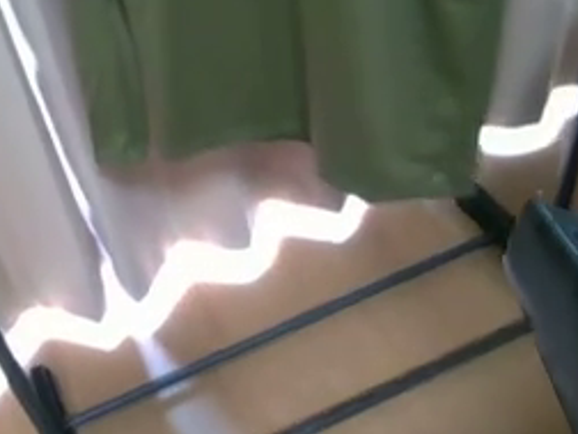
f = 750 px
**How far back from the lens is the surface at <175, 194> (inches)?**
41 inches.

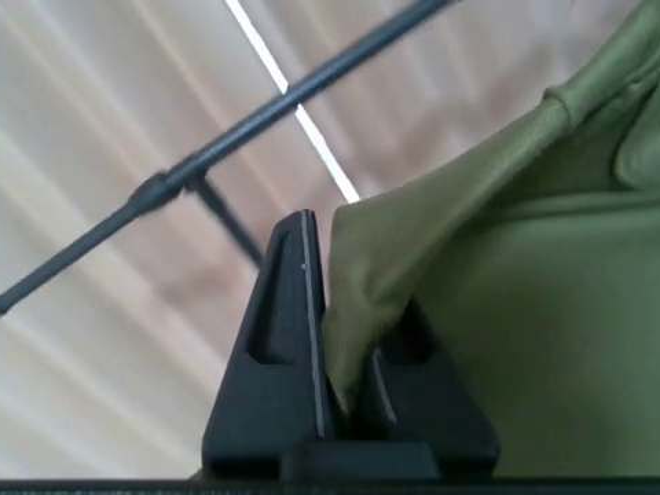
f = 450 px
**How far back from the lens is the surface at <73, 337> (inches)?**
34 inches.

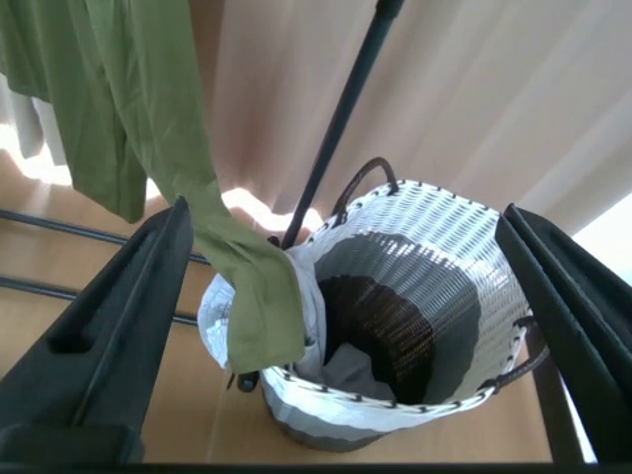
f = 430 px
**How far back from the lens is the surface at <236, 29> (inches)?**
29 inches.

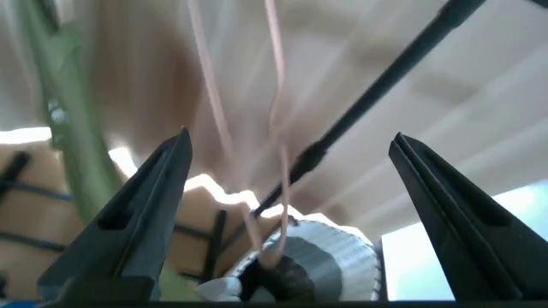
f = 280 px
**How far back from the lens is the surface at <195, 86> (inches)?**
28 inches.

